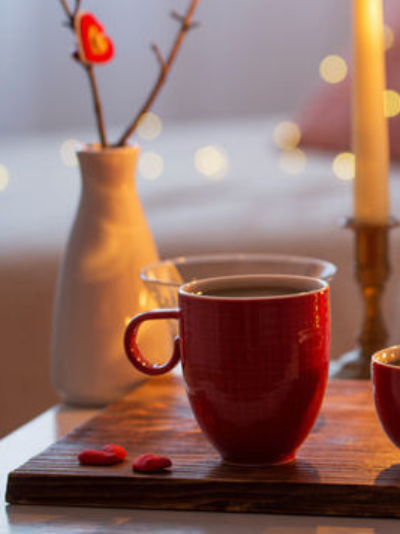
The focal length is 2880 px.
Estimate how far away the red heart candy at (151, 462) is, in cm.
171.6
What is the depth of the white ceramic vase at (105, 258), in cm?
189.4
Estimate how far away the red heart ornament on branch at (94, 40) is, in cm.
188.0
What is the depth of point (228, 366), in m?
1.705
